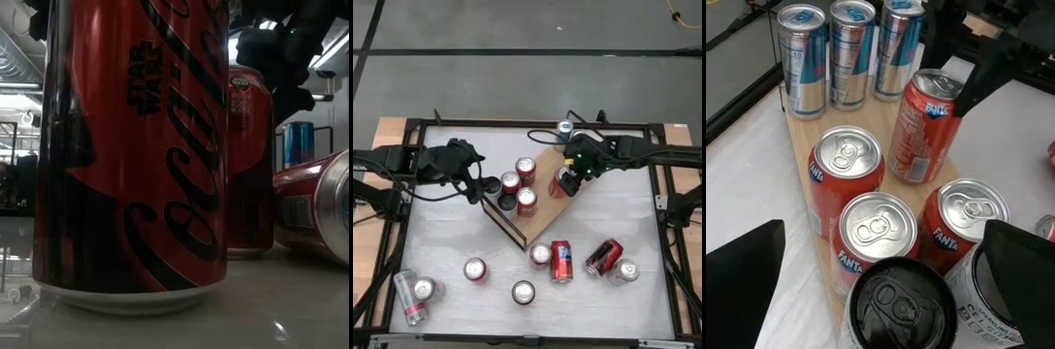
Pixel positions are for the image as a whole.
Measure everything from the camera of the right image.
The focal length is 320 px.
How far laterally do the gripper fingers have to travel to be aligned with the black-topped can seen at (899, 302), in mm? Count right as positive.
13
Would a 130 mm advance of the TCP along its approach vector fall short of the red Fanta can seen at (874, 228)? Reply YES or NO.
NO
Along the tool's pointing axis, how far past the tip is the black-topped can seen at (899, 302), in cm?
3.0
